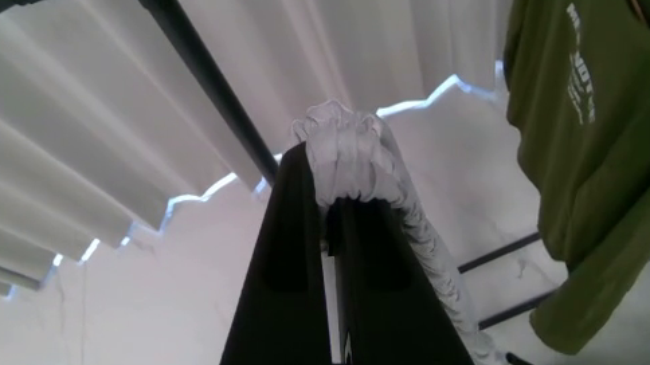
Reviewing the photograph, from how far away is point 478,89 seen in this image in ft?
4.788

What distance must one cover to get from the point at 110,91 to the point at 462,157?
40.06 inches

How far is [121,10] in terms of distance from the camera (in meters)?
0.902

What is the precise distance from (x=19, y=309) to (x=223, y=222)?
833 mm

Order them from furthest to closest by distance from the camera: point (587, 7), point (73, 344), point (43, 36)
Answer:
point (73, 344) → point (43, 36) → point (587, 7)

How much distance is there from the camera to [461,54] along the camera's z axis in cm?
136.4

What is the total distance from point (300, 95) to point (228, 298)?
652 mm

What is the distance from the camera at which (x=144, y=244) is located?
149.0cm

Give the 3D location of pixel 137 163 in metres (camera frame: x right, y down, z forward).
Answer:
(-0.584, -0.060, 1.300)

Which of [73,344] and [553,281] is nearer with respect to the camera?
[553,281]

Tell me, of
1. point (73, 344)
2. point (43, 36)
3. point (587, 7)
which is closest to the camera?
point (587, 7)

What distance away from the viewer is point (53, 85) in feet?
3.198

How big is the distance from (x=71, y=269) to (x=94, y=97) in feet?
2.587

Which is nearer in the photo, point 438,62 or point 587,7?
point 587,7

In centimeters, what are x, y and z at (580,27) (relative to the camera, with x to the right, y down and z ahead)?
(26.1, -16.0, 46.5)

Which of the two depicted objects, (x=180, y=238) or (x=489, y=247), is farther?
(x=180, y=238)

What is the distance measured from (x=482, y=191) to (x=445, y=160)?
14.8 centimetres

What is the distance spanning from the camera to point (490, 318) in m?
1.114

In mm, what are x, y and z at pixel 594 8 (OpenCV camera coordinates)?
(257, -168, 436)

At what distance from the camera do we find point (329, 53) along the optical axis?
3.851 feet

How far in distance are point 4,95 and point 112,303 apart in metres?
0.770

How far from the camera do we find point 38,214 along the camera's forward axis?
127.5 centimetres

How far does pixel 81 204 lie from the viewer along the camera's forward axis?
1.312m
